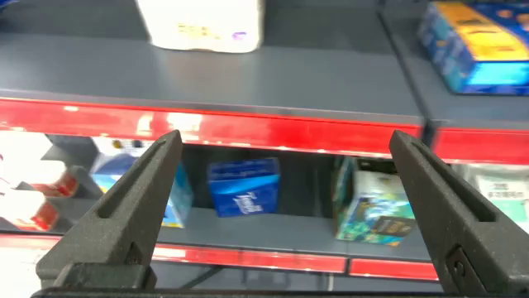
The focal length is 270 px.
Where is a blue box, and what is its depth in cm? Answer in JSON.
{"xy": [243, 181], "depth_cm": 57.9}
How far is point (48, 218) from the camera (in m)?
0.649
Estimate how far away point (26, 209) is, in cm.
61.3
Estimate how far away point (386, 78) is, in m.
0.347
